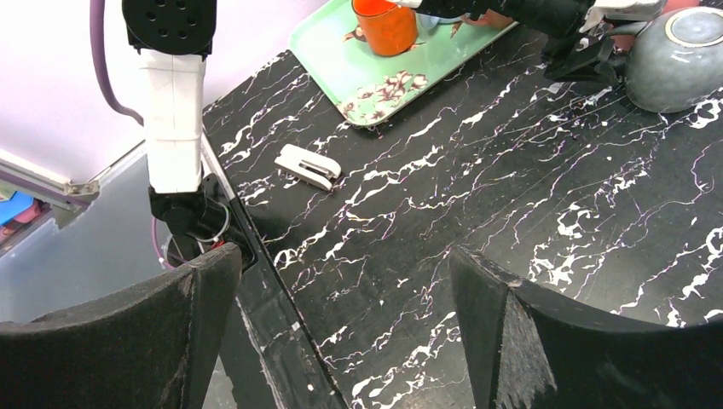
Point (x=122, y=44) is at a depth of 60 cm.
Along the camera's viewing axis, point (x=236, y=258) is 15 cm out.
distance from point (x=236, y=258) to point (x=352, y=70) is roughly 53 cm
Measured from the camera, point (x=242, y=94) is 69 cm away.
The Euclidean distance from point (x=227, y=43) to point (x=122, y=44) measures 17 cm.
